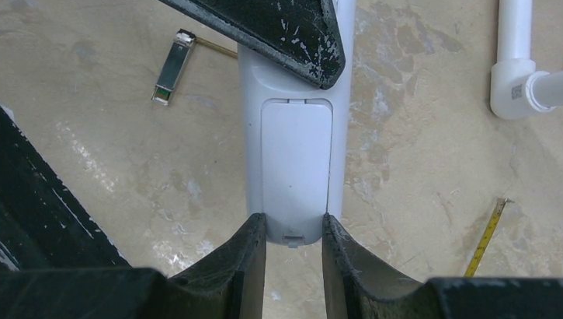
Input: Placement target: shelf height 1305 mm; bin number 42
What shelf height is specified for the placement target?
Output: 1305 mm
Input: Give an estimate of the distance between point (516, 178) and the slim white plastic remote control near (293, 151).
Output: 275 mm.
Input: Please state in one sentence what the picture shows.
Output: The picture shows dark gripper fingers at the end of a white plastic device resembling a remote control, on a beige surface with a few small items around it.
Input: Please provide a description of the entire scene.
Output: A long white plastic device with a rectangular cover panel lies on a mottled beige surface, with two dark gripper fingers at its lower end and a worn black object across its upper part. A small item resembling a USB stick lies to the left, and a white pipe-like piece and a yellow strip resembling a measuring tape are on the right. Another dark object enters the view at the left edge.
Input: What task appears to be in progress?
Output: Handling the white device, possibly its cover
Input: From this vantage point, how far off is the slim white plastic remote control near (293, 151)?
Output: 134 mm.
